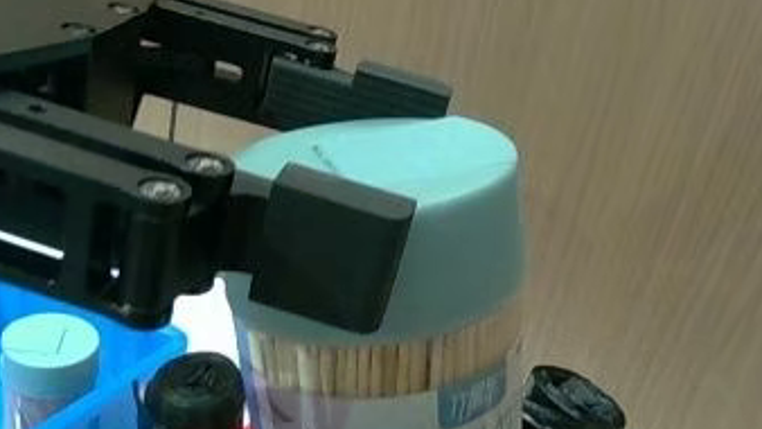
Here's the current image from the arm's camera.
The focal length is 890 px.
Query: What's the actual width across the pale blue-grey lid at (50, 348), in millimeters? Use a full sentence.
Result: The width across the pale blue-grey lid at (50, 348) works out to 47 mm.
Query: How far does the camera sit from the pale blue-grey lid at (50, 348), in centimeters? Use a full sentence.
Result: Seen from the camera, the pale blue-grey lid at (50, 348) lies at a depth of 46.2 cm.
